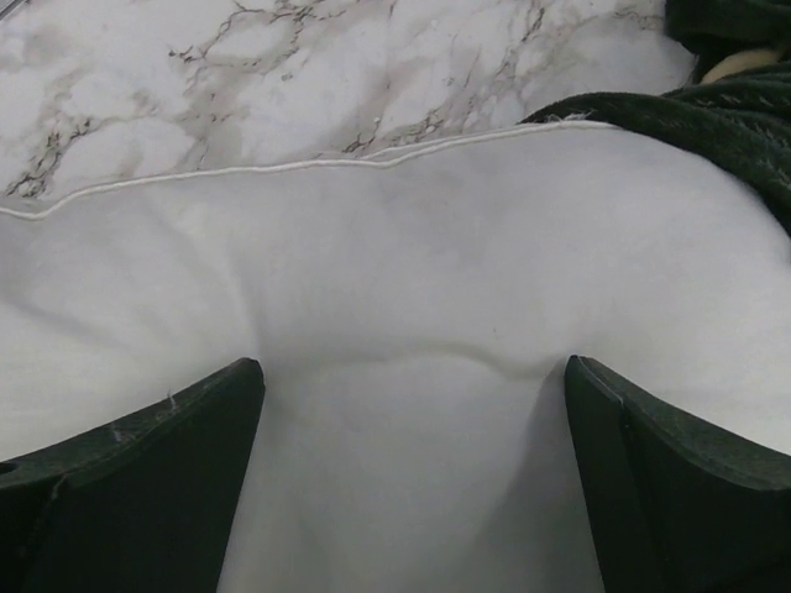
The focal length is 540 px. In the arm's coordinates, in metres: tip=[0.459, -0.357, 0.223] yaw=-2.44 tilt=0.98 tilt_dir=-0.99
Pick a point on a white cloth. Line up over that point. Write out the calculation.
White cloth: pixel (414, 383)
Where the gripper would land: (415, 369)
Error right in the image ~ 0.000 m
Error up in the image ~ -0.004 m
Image right, in the arm's axes = (cos(yaw), sin(yaw)) = (cos(-2.44), sin(-2.44)) = (-0.764, -0.645)
Image up, in the arm's axes = (-sin(yaw), cos(yaw)) = (0.645, -0.764)
Move = error right * image right + error up * image up = 0.000 * (-0.764, -0.645) + (-0.004) * (0.645, -0.764) = (-0.003, 0.003) m
New position = tip + move = (0.459, -0.357) + (-0.003, 0.003) = (0.456, -0.354) m
Length of the move = sqrt((-0.003)**2 + 0.003**2) = 0.004 m
Lined up already (within 0.02 m)? 0.004 < 0.02, so yes
